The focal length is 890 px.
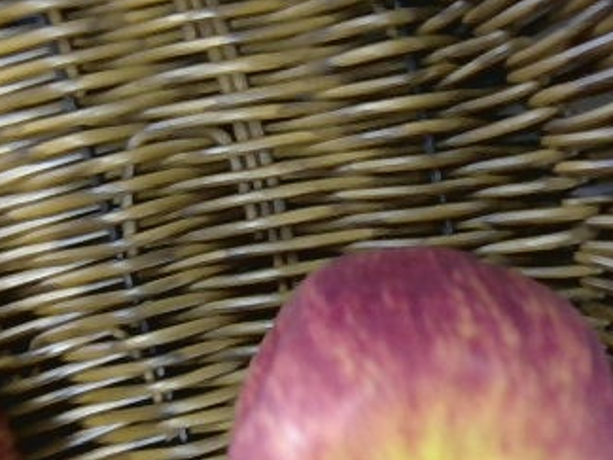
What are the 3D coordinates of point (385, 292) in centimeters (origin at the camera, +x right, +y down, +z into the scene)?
(1.3, 1.0, 14.5)

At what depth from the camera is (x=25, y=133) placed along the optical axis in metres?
0.196

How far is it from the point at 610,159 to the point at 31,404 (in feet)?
0.451

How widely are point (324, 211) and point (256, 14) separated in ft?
0.141

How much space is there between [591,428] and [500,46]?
0.079 metres

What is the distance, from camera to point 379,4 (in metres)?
0.182

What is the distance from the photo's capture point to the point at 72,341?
0.204 meters

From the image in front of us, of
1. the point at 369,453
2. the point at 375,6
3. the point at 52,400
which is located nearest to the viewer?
the point at 369,453

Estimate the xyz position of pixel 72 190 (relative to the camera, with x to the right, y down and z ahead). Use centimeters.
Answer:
(-5.0, -0.8, 19.8)

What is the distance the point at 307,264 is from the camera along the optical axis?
0.637 feet

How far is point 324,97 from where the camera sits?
0.614ft

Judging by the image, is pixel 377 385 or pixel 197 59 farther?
pixel 197 59

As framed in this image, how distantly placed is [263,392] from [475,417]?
36 millimetres

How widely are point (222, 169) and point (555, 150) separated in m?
0.071

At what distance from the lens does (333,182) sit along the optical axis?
191mm

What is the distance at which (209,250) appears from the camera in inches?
7.81

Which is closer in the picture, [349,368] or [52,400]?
[349,368]

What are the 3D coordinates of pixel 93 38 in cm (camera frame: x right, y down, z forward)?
(-4.4, -4.0, 19.2)

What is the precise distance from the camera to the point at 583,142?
0.568 feet

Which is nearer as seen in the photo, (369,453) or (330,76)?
(369,453)

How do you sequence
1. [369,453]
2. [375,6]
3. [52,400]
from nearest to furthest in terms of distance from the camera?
[369,453], [375,6], [52,400]

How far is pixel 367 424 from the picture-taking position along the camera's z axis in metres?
0.133
